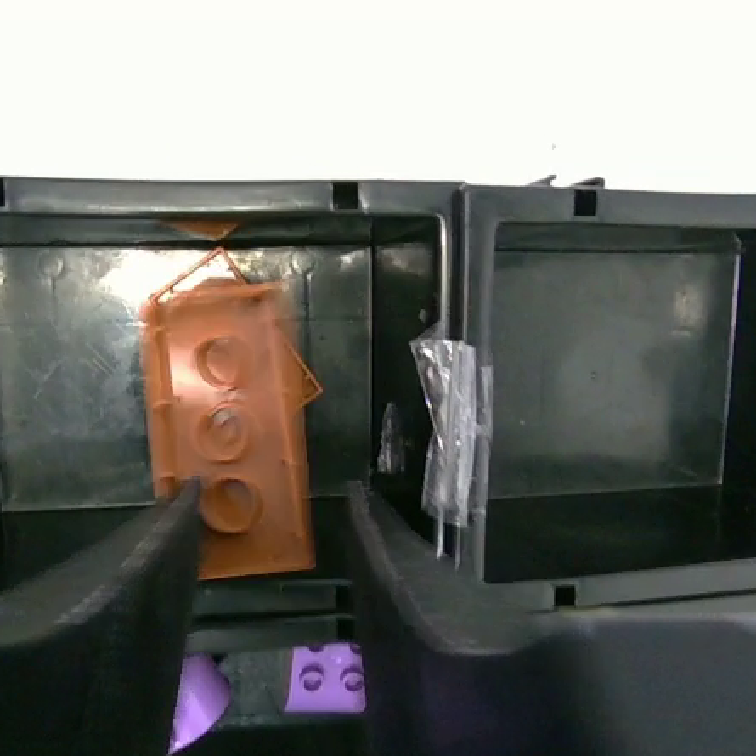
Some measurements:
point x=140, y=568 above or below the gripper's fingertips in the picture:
below
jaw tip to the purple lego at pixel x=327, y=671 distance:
133 mm
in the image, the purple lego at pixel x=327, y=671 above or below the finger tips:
below
